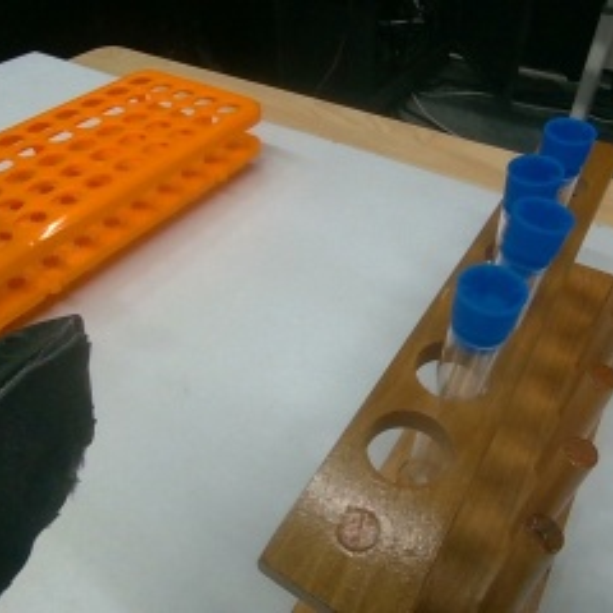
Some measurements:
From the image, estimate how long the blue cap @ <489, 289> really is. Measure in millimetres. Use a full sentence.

The overall length of the blue cap @ <489, 289> works out to 20 mm.

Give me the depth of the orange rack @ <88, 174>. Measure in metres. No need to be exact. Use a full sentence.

The orange rack @ <88, 174> has a depth from the camera of 0.32 m.

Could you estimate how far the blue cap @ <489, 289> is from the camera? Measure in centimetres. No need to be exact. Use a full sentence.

The depth of the blue cap @ <489, 289> is 13 cm.

